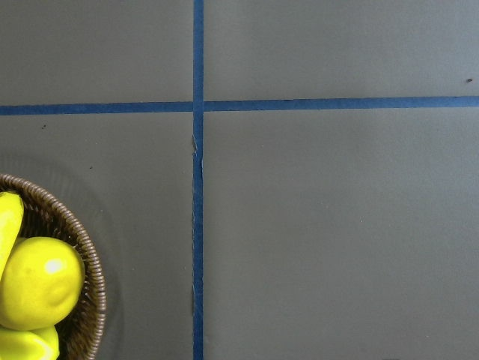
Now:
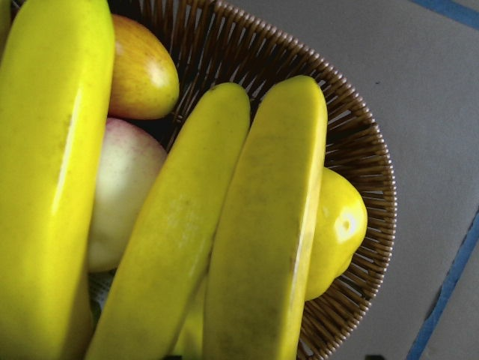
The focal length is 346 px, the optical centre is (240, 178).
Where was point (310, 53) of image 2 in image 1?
[6, 177]
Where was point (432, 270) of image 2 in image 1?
[181, 276]
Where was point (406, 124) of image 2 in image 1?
[119, 185]
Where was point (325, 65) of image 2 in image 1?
[16, 180]
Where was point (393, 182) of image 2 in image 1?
[82, 231]
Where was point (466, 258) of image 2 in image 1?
[201, 259]
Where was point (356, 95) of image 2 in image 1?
[39, 189]
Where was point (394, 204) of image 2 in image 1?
[88, 244]
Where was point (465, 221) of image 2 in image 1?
[188, 234]
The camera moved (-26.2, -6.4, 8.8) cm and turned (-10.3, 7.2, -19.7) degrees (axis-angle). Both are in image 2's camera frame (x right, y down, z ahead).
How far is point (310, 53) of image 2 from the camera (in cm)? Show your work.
Same point in image 1: (6, 177)
Lens distortion: small
With the camera's turn undone = (6, 177) rotated by (10.3, -7.2, 19.7) degrees = (-46, 12)
Shift in x = -46 - 310 = -356 px
Pixels from centre = -46 - 240 = -286 px
Depth = (focal length * move right - pixels from centre * move ahead) / shift = (346 * (-26.2) - (-286) * 8.8) / (-356) = (-9065.2 - (-2516.8)) / (-356) = -6548.4 / (-356) = 18.4 cm
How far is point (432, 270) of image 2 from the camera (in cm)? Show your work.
Same point in image 1: (181, 276)
Lens distortion: small
With the camera's turn undone = (181, 276) rotated by (10.3, -7.2, 19.7) degrees = (119, 182)
Shift in x = 119 - 432 = -313 px
Pixels from centre = 119 - 240 = -121 px
Depth = (focal length * move right - pixels from centre * move ahead) / shift = (346 * (-26.2) - (-121) * 8.8) / (-313) = (-9065.2 - (-1064.8)) / (-313) = -8000.4 / (-313) = 25.6 cm
